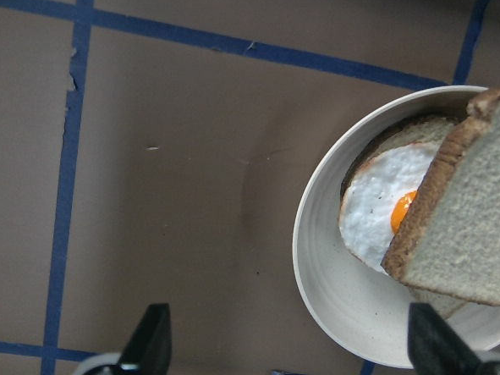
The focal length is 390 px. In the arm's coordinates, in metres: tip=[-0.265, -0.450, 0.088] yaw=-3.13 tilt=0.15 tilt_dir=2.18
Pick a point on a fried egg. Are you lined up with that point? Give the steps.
Fried egg: pixel (380, 193)
Going straight down, the gripper lands at: (259, 218)
Error right in the picture: about 0.074 m
Error up in the picture: about 0.022 m
Picture right, in the arm's axes = (cos(yaw), sin(yaw)) = (cos(-3.13), sin(-3.13)) = (-1.000, -0.012)
Picture up, in the arm's axes = (-sin(yaw), cos(yaw)) = (0.012, -1.000)
Move = error right * picture right + error up * picture up = 0.074 * (-1.000, -0.012) + 0.022 * (0.012, -1.000) = (-0.074, -0.023) m
Target = tip + move = (-0.265, -0.450) + (-0.074, -0.023) = (-0.339, -0.473) m
Length of the move = sqrt((-0.074)^2 + (-0.023)^2) = 0.077 m
Lined up (within 0.02 m)? 0.077 >= 0.02, so no
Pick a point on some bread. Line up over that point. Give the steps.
Bread: pixel (457, 247)
Going straight down, the gripper lands at: (259, 218)
Error right in the picture: about 0.116 m
Error up in the picture: about -0.008 m
Picture right, in the arm's axes = (cos(yaw), sin(yaw)) = (cos(-3.13), sin(-3.13)) = (-1.000, -0.012)
Picture up, in the arm's axes = (-sin(yaw), cos(yaw)) = (0.012, -1.000)
Move = error right * picture right + error up * picture up = 0.116 * (-1.000, -0.012) + (-0.008) * (0.012, -1.000) = (-0.116, 0.007) m
Target = tip + move = (-0.265, -0.450) + (-0.116, 0.007) = (-0.381, -0.443) m
Length of the move = sqrt((-0.116)^2 + 0.007^2) = 0.116 m
Lined up before the move (within 0.02 m)? 0.116 >= 0.02, so no
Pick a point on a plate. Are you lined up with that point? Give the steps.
Plate: pixel (359, 305)
Going straight down, the gripper lands at: (259, 218)
Error right in the picture: about 0.070 m
Error up in the picture: about -0.069 m
Picture right, in the arm's axes = (cos(yaw), sin(yaw)) = (cos(-3.13), sin(-3.13)) = (-1.000, -0.012)
Picture up, in the arm's axes = (-sin(yaw), cos(yaw)) = (0.012, -1.000)
Move = error right * picture right + error up * picture up = 0.070 * (-1.000, -0.012) + (-0.069) * (0.012, -1.000) = (-0.071, 0.068) m
Target = tip + move = (-0.265, -0.450) + (-0.071, 0.068) = (-0.336, -0.382) m
Length of the move = sqrt((-0.071)^2 + 0.068^2) = 0.098 m
Lined up (within 0.02 m)? 0.098 >= 0.02, so no
